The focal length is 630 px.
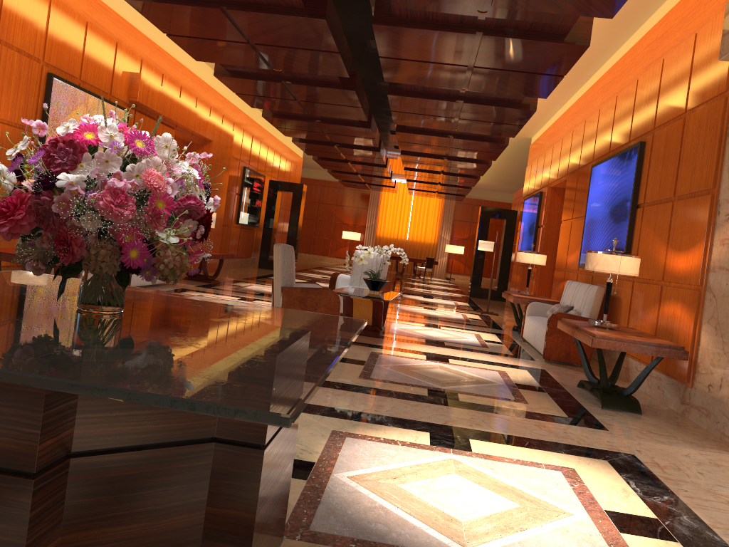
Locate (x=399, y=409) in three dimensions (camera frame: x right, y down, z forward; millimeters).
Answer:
(231, 1078, 4230)

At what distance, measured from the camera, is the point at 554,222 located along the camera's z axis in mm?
12238

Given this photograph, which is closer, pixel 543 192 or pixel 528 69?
pixel 528 69

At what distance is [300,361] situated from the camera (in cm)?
164

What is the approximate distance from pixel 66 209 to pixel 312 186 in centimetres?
2771

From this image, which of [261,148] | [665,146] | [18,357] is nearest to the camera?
[18,357]

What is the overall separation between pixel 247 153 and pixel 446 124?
665cm

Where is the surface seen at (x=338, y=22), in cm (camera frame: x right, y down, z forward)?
(-30, -257, 719)

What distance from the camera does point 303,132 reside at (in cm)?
1360

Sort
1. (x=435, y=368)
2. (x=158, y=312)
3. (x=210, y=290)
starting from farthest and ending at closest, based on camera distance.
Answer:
(x=210, y=290) → (x=435, y=368) → (x=158, y=312)

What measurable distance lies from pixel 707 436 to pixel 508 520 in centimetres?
273

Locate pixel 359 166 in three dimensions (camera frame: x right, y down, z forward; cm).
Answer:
(-13, -238, 1835)

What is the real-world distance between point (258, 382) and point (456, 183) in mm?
18489

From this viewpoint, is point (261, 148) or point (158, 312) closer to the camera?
point (158, 312)

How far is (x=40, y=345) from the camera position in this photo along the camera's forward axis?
143cm

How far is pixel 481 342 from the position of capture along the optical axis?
26.6 feet

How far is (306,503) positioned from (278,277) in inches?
145

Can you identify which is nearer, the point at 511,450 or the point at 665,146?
the point at 511,450

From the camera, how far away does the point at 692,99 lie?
19.0ft

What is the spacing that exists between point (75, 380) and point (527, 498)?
7.72ft

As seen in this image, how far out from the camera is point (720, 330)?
4785 mm

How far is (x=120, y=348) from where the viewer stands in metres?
1.50

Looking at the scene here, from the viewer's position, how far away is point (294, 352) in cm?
174
